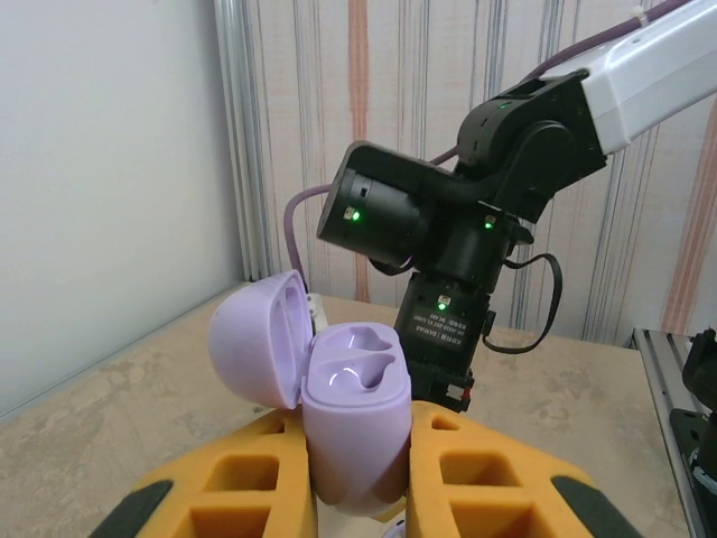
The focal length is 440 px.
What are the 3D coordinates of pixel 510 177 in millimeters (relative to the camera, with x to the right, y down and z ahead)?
(88, -50, 245)

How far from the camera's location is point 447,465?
7.2 cm

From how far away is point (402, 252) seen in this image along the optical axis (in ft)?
0.890

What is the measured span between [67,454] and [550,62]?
0.588 meters

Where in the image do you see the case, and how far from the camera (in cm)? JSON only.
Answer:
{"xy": [348, 405], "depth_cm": 7.3}

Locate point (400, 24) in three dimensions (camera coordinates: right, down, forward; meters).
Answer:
(0.075, -0.389, 0.698)

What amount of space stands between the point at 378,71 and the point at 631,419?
62.4 centimetres

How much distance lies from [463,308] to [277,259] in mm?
717

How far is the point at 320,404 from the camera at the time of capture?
0.075 metres

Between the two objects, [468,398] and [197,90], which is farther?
[197,90]

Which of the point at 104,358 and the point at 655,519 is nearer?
the point at 655,519

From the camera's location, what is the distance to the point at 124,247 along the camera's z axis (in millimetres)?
746

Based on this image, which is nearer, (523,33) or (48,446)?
(48,446)

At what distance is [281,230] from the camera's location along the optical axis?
92.0cm

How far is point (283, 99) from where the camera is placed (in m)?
0.822

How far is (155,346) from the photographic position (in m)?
0.676

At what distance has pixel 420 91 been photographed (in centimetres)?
71.7

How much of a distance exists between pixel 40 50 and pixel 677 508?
0.895 metres
